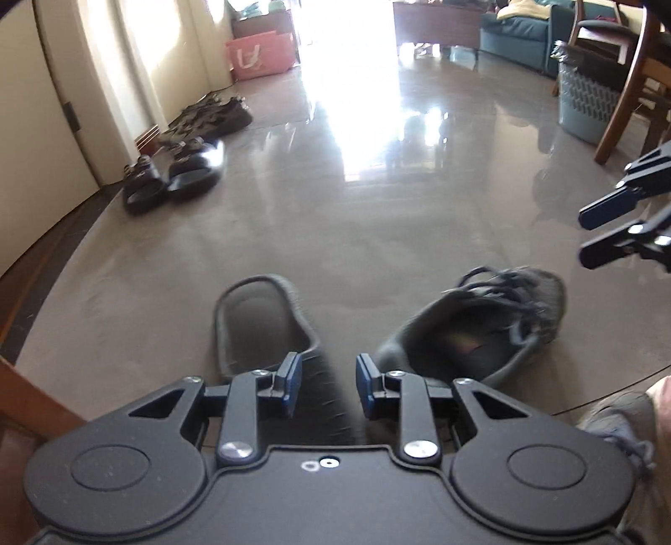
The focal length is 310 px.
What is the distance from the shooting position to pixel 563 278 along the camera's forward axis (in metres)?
0.26

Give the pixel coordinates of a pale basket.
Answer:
[582, 100]

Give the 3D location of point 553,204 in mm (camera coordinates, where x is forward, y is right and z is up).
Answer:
(346, 316, 115)

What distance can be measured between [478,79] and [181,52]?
132.1 centimetres

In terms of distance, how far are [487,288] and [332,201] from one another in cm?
24.9

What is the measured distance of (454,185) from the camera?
39.8 centimetres

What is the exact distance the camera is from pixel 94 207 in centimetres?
62.8

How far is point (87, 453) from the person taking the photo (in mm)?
45

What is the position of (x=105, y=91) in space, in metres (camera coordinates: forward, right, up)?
(0.529, -0.590, 0.509)

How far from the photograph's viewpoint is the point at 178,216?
0.47 meters

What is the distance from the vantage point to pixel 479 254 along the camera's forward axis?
0.999 ft

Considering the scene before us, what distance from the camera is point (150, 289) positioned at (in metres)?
0.35

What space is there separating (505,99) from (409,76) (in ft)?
1.34

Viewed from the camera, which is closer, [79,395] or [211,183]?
[79,395]

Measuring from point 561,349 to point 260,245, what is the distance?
0.35 meters

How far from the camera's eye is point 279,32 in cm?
132.8

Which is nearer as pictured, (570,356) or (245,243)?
(570,356)

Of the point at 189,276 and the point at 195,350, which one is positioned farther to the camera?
the point at 189,276

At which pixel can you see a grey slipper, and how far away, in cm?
[259,319], 28.9 cm

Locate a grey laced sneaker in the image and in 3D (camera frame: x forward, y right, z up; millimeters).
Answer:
(482, 331), at (216, 117, -35)

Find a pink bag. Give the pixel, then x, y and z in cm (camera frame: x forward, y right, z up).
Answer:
(259,56), at (138.6, -40.0, 130.5)
